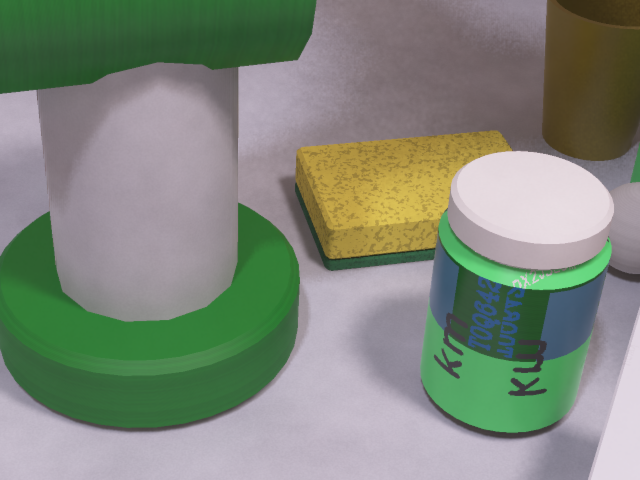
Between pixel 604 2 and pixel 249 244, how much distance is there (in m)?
0.265

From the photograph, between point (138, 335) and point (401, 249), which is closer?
point (138, 335)

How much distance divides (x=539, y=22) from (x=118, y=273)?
0.425 m

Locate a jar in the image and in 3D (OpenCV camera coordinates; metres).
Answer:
[515, 290], at (0.069, 0.018, 0.405)

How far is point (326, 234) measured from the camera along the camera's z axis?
1.712ft

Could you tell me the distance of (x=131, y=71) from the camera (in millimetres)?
380

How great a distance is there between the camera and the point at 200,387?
436 millimetres

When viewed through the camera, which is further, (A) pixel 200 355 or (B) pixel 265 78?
(B) pixel 265 78

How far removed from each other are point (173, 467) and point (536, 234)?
160 millimetres

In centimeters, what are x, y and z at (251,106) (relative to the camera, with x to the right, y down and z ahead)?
(-3.9, -7.6, 65.2)

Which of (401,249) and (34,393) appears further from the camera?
(401,249)

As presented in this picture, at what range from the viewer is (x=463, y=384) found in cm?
43.9

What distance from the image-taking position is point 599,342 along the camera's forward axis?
1.639 ft

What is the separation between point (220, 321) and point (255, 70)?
0.903 feet

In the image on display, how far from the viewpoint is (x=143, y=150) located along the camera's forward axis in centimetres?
39.9

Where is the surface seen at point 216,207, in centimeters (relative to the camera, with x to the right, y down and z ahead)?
(-3.9, -1.2, 43.2)

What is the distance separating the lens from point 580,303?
1.358 feet

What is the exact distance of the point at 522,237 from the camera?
0.395 metres
